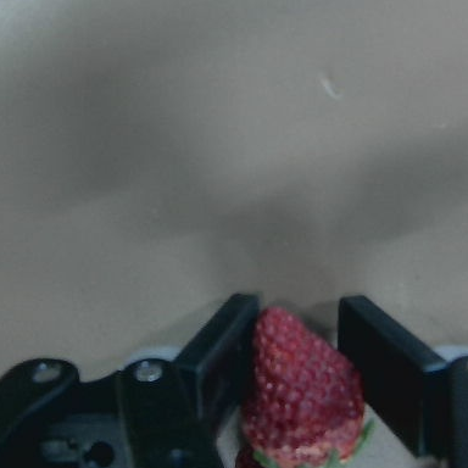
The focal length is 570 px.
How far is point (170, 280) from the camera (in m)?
0.148
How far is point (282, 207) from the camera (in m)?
0.143
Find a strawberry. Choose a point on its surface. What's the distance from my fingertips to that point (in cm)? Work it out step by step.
Where the fingertips would meet: pixel (298, 329), depth ≈ 15.9 cm
Strawberry: pixel (302, 407), depth ≈ 12.4 cm
Ahead = object depth − fingertip depth = 12.4 − 15.9 = -3.5 cm
Right of the fingertips ≈ -0.2 cm
Down from the fingertips ≈ 0.9 cm
Distance = √(ahead² + right² + down²) = √((-3.5)² + (-0.2)² + 0.9²) = 3.6 cm
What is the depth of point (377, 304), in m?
0.149
